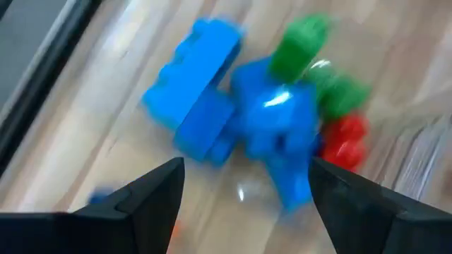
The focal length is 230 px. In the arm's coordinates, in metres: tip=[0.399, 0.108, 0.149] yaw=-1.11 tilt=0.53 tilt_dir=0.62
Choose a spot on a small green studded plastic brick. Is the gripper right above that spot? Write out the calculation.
Small green studded plastic brick: at (305, 36)
Where the gripper would land: (249, 169)
Error right in the picture ~ 0.046 m
Error up in the picture ~ 0.103 m
Picture right, in the arm's axes = (cos(yaw), sin(yaw)) = (cos(-1.11), sin(-1.11)) = (0.445, -0.896)
Picture up, in the arm's axes = (-sin(yaw), cos(yaw)) = (0.896, 0.445)
Move = error right * picture right + error up * picture up = 0.046 * (0.445, -0.896) + 0.103 * (0.896, 0.445) = (0.113, 0.005) m
Target = tip + move = (0.399, 0.108) + (0.113, 0.005) = (0.512, 0.113) m
Length of the move = sqrt(0.113**2 + 0.005**2) = 0.113 m
Lined up (within 0.02 m)? 0.113 >= 0.02, so no
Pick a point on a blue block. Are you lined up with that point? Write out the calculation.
Blue block: at (206, 53)
Where the gripper would land: (249, 169)
Error right in the picture ~ -0.043 m
Error up in the picture ~ 0.120 m
Picture right, in the arm's axes = (cos(yaw), sin(yaw)) = (cos(-1.11), sin(-1.11)) = (0.445, -0.896)
Picture up, in the arm's axes = (-sin(yaw), cos(yaw)) = (0.896, 0.445)
Move = error right * picture right + error up * picture up = -0.043 * (0.445, -0.896) + 0.120 * (0.896, 0.445) = (0.088, 0.092) m
Target = tip + move = (0.399, 0.108) + (0.088, 0.092) = (0.487, 0.200) m
Length of the move = sqrt(0.088**2 + 0.092**2) = 0.127 m
Lined up (within 0.02 m)? 0.127 >= 0.02, so no
